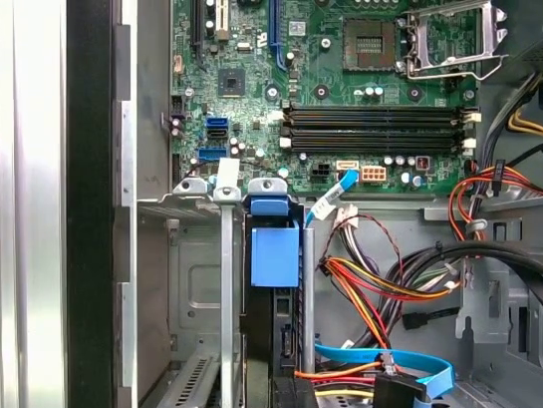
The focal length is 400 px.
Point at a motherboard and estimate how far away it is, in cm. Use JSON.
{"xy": [297, 89], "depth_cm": 31.7}
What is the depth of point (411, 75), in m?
0.31
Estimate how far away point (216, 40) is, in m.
0.32
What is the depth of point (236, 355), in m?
0.18
